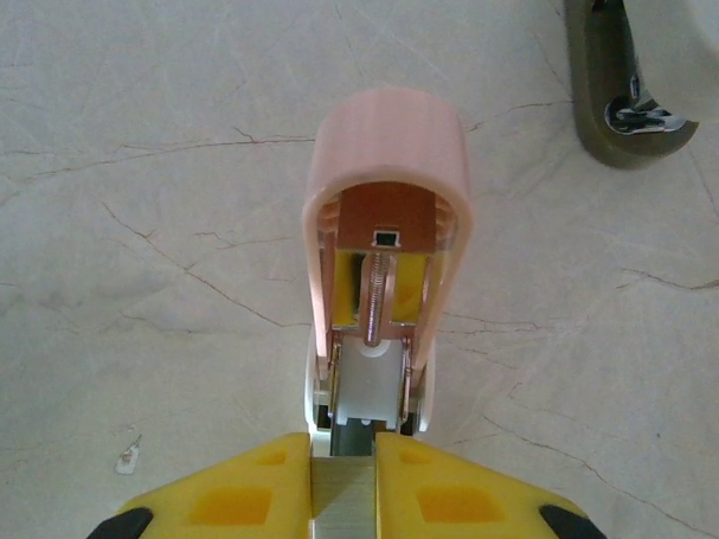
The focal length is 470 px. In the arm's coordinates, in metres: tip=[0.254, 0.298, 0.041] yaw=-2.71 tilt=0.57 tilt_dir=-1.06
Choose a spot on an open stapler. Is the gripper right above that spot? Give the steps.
Open stapler: pixel (391, 135)
Going straight down, the gripper lands at: (341, 459)
Gap right in the picture ≈ 0.008 m
Gap up in the picture ≈ 0.048 m
Picture right, in the arm's axes = (cos(yaw), sin(yaw)) = (cos(-2.71), sin(-2.71)) = (-0.908, -0.418)
Picture up, in the arm's axes = (-sin(yaw), cos(yaw)) = (0.418, -0.908)
Move = gap right × picture right + gap up × picture up = 0.008 × (-0.908, -0.418) + 0.048 × (0.418, -0.908) = (0.013, -0.047) m
Goal = tip + move = (0.254, 0.298) + (0.013, -0.047) = (0.267, 0.251) m
Length of the move = √(0.013² + (-0.047)²) = 0.049 m
Lined up (within 0.02 m)? 0.049 ≥ 0.02, so no
